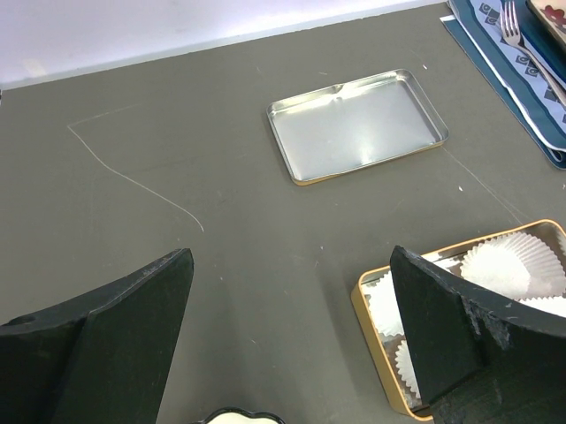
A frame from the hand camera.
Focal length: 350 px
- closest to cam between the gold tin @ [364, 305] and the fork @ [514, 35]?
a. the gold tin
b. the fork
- a
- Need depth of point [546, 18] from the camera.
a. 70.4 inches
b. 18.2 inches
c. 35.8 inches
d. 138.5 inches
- b
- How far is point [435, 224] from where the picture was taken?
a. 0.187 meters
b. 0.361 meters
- b
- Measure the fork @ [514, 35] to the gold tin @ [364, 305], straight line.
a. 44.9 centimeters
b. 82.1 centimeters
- a
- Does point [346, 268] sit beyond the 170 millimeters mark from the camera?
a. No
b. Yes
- b
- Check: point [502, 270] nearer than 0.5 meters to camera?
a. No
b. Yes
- b
